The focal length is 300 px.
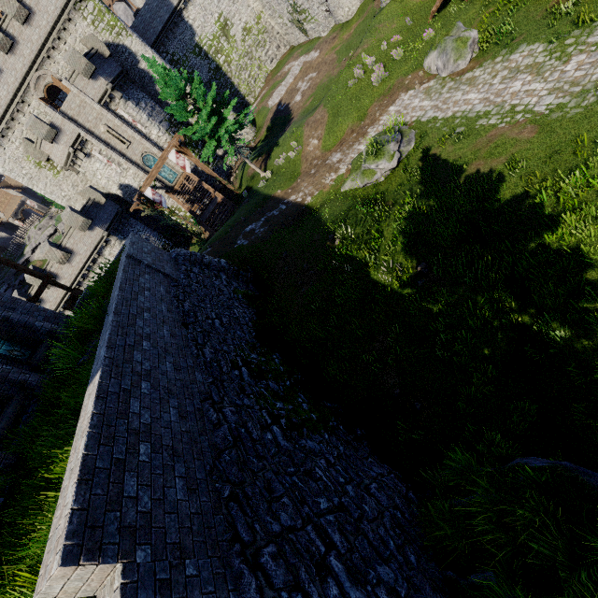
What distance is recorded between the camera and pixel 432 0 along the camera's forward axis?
19.8 metres

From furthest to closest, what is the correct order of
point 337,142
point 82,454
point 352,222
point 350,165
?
1. point 337,142
2. point 350,165
3. point 352,222
4. point 82,454

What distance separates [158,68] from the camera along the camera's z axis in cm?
2095

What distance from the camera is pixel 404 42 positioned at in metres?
20.2

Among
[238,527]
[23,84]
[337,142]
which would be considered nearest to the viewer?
[238,527]

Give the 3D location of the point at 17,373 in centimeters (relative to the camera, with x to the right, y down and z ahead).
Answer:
(-859, 227, 912)

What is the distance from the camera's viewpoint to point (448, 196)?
11070 millimetres

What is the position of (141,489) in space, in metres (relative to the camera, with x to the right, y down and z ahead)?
(-2.14, 2.59, 4.07)

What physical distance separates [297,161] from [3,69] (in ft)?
97.8

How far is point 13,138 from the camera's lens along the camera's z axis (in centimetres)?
3036

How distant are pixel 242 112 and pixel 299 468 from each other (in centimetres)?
2683

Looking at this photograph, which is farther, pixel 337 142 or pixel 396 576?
pixel 337 142

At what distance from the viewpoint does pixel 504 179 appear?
10438 millimetres

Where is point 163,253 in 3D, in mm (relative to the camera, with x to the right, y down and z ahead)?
(-6405, -2135, 14086)

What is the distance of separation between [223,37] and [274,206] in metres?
34.9

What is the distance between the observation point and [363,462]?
7312 millimetres

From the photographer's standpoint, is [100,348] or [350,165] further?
[350,165]

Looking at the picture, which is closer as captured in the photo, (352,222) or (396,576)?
(396,576)

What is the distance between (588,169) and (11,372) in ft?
58.5

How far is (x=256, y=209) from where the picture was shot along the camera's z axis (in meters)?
22.6

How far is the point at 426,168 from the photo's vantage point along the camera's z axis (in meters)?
13.3

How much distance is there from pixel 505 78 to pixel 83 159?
119 ft

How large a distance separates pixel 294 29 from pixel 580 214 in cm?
4655
